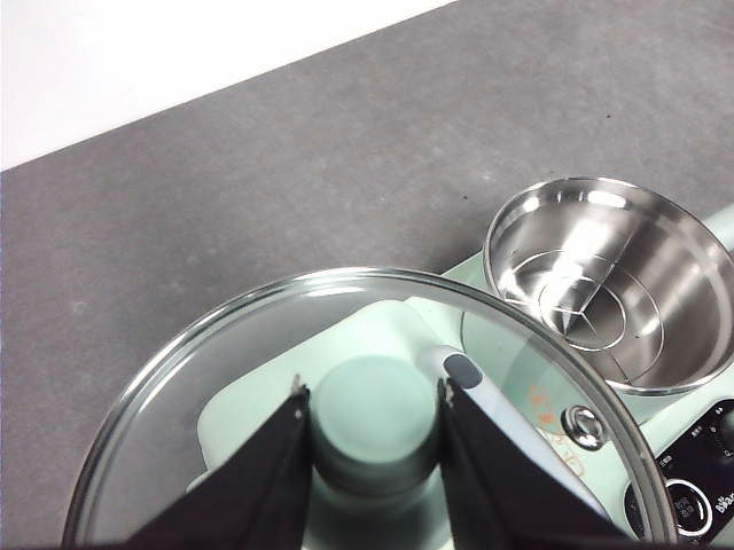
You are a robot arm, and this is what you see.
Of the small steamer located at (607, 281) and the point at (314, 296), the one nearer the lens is the point at (314, 296).
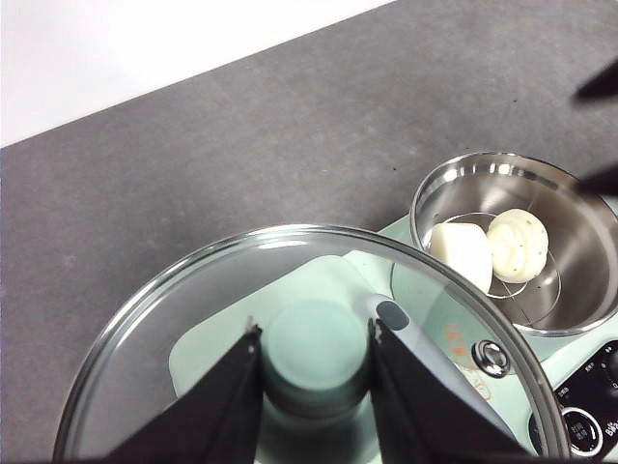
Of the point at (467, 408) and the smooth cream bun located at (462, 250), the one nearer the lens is the point at (467, 408).
